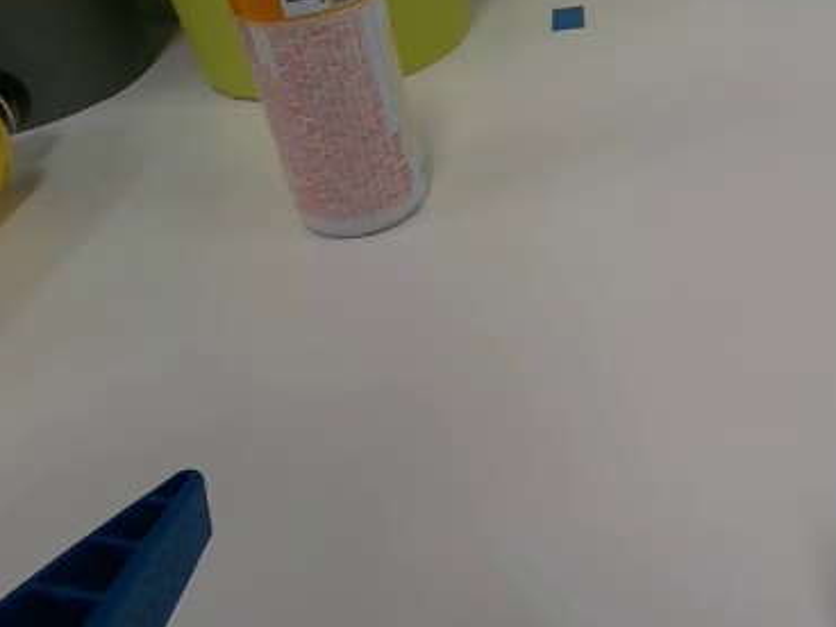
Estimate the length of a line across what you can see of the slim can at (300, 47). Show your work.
Actual size ≈ 4.8 cm
Opposite edges: (251, 60), (387, 25)
Apparent size = √((387 - 251)² + (60 - 25)²) = 140 px
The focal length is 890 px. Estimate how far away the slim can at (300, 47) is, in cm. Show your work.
Depth = focal length × actual size / apparent size = 890 × 4.8 / 140 = 30.5 cm
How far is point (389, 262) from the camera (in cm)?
32.6
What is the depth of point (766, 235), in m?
0.31
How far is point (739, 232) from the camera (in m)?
0.31
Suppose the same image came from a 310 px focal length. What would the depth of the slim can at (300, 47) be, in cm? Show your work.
Depth = focal length × actual size / apparent size = 310 × 4.8 / 140 = 10.6 cm
